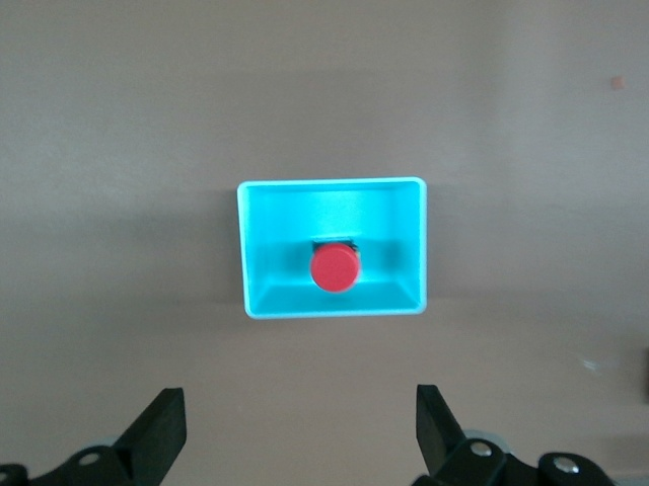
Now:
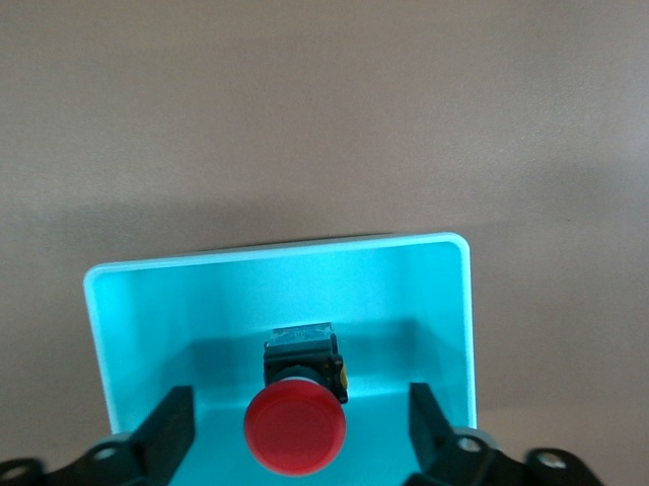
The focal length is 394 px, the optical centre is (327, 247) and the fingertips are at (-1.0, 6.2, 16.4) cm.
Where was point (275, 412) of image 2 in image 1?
[325, 256]
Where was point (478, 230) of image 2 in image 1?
[436, 186]
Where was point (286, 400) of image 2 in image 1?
[331, 251]
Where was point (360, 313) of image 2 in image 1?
[367, 233]
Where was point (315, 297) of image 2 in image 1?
[342, 220]
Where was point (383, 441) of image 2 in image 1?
[376, 298]
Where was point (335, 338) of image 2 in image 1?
[352, 240]
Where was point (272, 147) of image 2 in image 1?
[323, 131]
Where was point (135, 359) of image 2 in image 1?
[252, 239]
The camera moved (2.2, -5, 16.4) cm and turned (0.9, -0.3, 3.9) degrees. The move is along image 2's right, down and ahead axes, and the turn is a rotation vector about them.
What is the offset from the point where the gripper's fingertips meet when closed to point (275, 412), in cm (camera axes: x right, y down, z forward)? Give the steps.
Match in image 1: (325, 256)
Lens distortion: small
Without the rotation = (325, 256) rotated by (-0.9, 0.3, -3.9) degrees = (328, 262)
Parallax in y = 262 - 412 = -150 px
Pixels from centre = 262 - 247 = 15 px
Depth = (focal length * move down - pixels from centre * move ahead) / parallax = (394 * (-5) - 15 * 16.4) / (-150) = (-1970 - 246) / (-150) = -2216 / (-150) = 14.8 cm
Right of the camera = (x - centre x) * depth / focal length = (275 - 327) * 14.8 / 394 = -2.0 cm
Down from the camera = (y - centre y) * depth / focal length = (412 - 247) * 14.8 / 394 = 6.2 cm
From the fingertips = (right, down, depth) - fingertips = (-2.0, 6.2, 14.8) - (-1.0, 6.2, 16.4) = (-1.0, 0.0, -1.6) cm
Is that point where the fingertips would close? yes
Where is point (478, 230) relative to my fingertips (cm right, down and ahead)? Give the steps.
Match in image 1: (436, 186)
Lens distortion: small
Without the rotation = (436, 186) rotated by (-0.9, 0.3, -3.9) degrees = (434, 185)
Parallax in y = 185 - 230 = -45 px
Pixels from centre = 185 - 247 = -62 px
Depth = (focal length * move down - pixels from centre * move ahead) / parallax = (394 * (-5) - (-62) * 16.4) / (-45) = (-1970 - (-1016.8)) / (-45) = -953.2 / (-45) = 21.2 cm
Right of the camera = (x - centre x) * depth / focal length = (478 - 327) * 21.2 / 394 = 8.1 cm
Down from the camera = (y - centre y) * depth / focal length = (230 - 247) * 21.2 / 394 = -0.9 cm
From the fingertips = (right, down, depth) - fingertips = (8.1, -0.9, 21.2) - (-1.0, 6.2, 16.4) = (9.1, -7.1, 4.8) cm
Is that point where the fingertips would close? no
